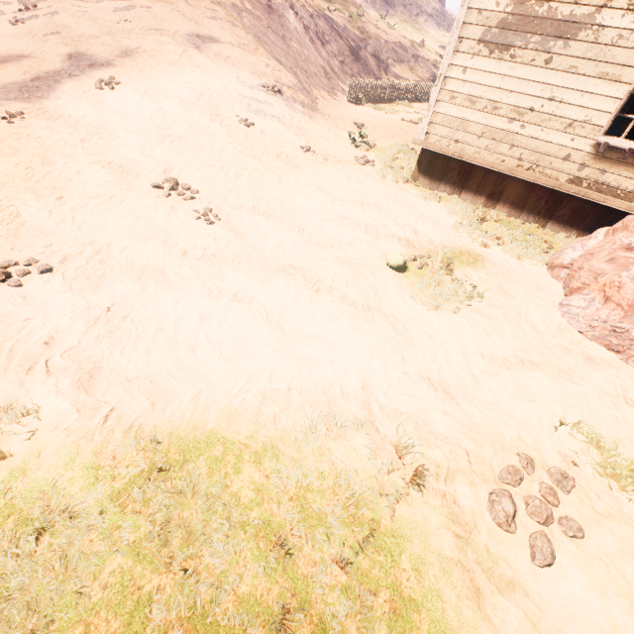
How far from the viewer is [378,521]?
2363 mm

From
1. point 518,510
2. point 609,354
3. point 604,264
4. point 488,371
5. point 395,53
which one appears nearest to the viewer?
point 518,510

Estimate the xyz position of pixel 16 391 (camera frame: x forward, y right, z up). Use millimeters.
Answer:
(2654, -2517, -626)

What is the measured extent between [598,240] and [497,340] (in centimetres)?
329

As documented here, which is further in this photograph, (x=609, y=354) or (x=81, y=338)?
(x=609, y=354)

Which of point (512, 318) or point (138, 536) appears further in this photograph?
point (512, 318)

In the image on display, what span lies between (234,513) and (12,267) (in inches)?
152

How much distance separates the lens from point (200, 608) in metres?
1.88

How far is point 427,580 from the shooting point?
7.09ft

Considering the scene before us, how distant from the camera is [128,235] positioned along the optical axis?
4.60 meters

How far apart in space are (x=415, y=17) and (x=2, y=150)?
57.8 m

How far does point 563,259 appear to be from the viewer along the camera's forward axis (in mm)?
5566

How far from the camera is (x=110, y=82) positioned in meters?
8.41

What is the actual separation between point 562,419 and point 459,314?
1694mm

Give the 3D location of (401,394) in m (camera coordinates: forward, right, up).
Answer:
(3.29, 0.88, -0.81)

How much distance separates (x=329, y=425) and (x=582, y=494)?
227cm

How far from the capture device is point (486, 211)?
709cm

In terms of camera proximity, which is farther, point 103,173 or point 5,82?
point 5,82

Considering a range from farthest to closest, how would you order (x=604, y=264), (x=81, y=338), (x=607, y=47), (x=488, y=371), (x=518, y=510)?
1. (x=607, y=47)
2. (x=604, y=264)
3. (x=488, y=371)
4. (x=81, y=338)
5. (x=518, y=510)

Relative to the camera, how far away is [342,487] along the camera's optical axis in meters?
2.44

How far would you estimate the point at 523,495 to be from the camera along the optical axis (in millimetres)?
2664

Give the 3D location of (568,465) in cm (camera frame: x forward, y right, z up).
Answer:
(295, 234, -138)

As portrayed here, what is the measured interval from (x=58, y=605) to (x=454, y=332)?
424 centimetres
